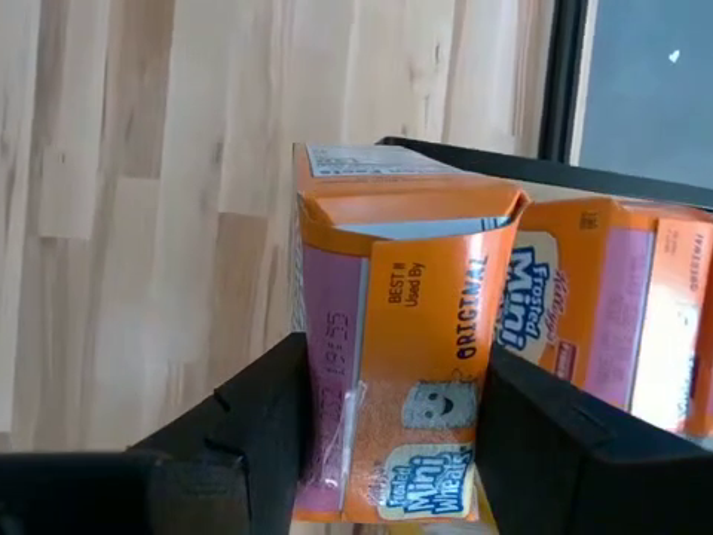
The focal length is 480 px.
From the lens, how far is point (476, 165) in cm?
22.6

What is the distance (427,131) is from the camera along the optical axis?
16.20 inches

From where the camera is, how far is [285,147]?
0.380 m

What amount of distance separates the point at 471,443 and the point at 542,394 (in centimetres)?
2.2

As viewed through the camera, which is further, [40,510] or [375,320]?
[375,320]

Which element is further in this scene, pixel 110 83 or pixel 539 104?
pixel 539 104

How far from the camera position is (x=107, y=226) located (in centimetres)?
34.8

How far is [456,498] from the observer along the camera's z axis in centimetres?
9.3

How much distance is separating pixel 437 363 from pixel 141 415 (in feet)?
1.139

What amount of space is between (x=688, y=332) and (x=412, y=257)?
0.394 feet

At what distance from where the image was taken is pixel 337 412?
0.085 metres

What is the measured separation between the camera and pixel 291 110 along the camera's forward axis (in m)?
0.379

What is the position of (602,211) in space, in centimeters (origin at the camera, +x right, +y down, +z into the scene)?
(7.5, -1.7, 14.9)

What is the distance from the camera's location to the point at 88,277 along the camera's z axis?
34.6 cm

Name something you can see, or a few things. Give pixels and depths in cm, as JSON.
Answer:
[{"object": "orange cereal box", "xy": [407, 342], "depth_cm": 8.1}]

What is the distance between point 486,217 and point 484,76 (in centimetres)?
38.9

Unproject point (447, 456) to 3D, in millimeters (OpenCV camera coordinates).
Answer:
(17, 35, 90)

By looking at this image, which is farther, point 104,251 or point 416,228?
point 104,251
